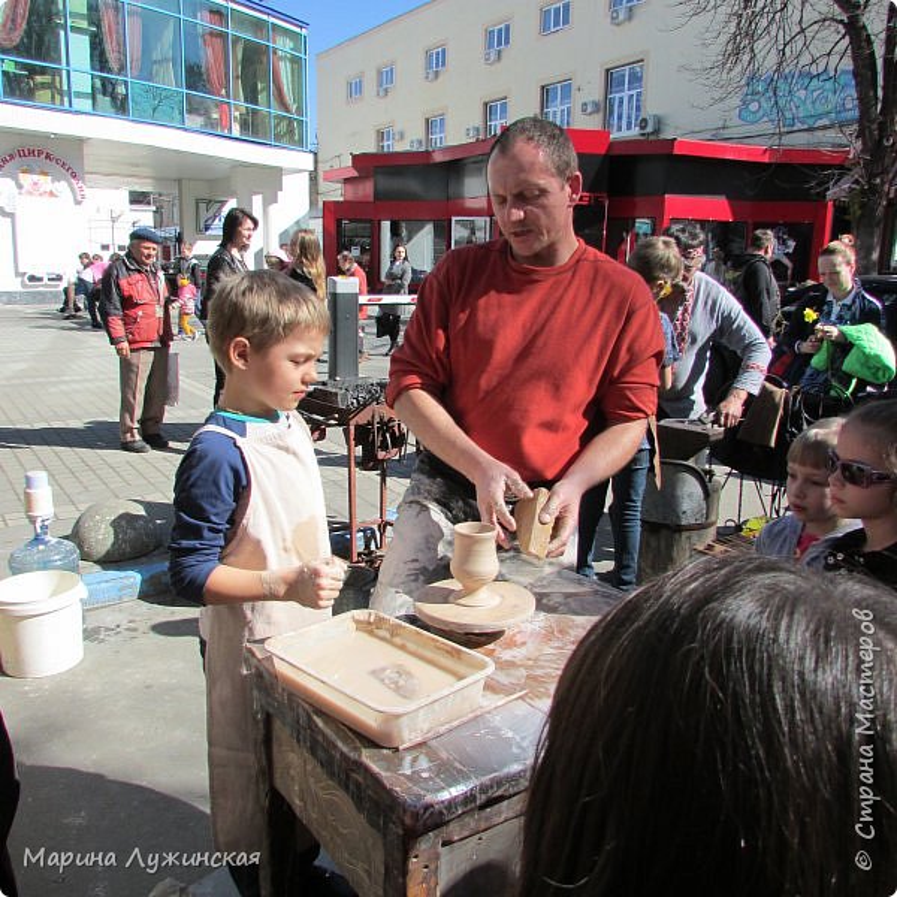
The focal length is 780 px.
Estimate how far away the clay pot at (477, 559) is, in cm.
166.5
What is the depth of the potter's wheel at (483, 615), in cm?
166.7
